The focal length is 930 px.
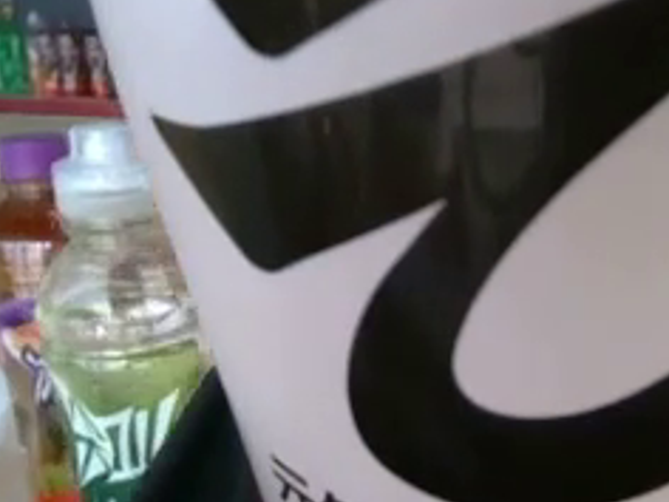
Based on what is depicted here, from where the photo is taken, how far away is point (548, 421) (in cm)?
5.9

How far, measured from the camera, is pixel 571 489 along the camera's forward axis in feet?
0.202

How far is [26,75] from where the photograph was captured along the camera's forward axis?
2.342 meters

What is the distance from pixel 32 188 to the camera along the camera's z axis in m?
0.428

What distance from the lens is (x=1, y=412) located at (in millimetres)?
506

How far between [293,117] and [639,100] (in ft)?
0.063

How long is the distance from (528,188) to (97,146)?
31.9 centimetres

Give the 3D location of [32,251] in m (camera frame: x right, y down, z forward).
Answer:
(-0.127, 0.002, 0.423)

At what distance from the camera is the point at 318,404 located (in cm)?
6.6

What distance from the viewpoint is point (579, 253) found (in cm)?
5.2

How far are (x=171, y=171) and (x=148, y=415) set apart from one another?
30.7cm

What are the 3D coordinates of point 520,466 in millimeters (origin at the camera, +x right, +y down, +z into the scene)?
(13, 15, 61)

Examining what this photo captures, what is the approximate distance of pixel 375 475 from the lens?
0.067 meters

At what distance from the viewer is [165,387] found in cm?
35.6

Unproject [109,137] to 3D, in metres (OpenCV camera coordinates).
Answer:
(-0.079, -0.039, 0.356)

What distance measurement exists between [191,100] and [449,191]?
0.056 feet

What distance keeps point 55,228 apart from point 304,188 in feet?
1.263
